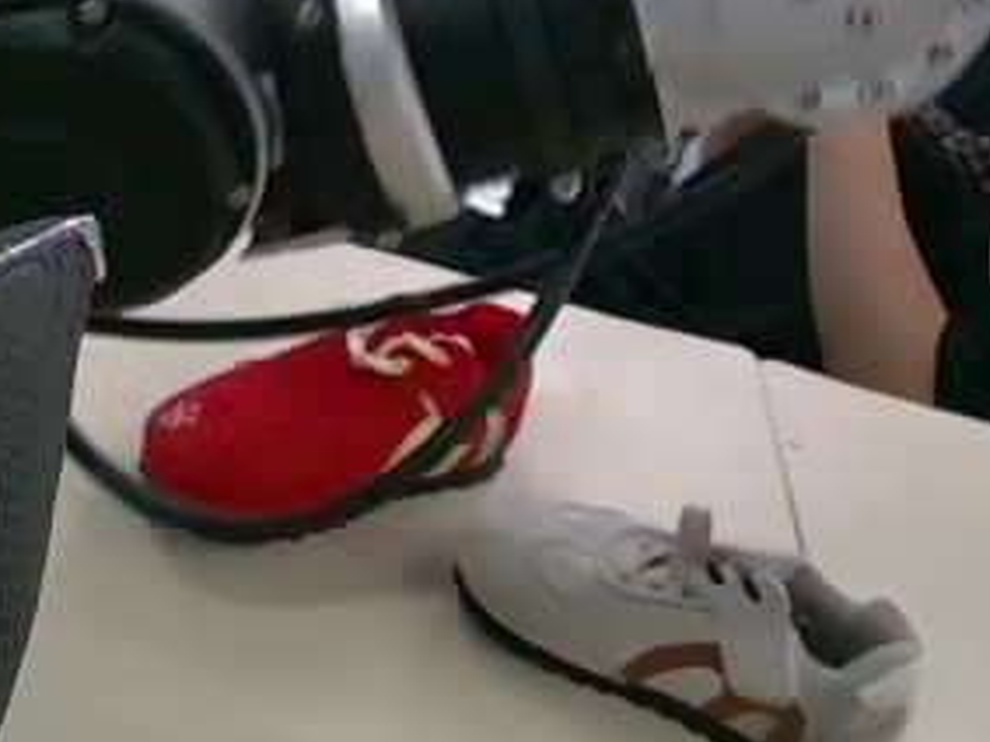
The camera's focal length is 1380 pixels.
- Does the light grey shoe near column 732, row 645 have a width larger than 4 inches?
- no
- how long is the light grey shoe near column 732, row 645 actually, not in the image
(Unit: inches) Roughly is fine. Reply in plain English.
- About 6 inches.
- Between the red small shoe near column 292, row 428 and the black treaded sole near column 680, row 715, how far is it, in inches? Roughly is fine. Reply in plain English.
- 7 inches or so.
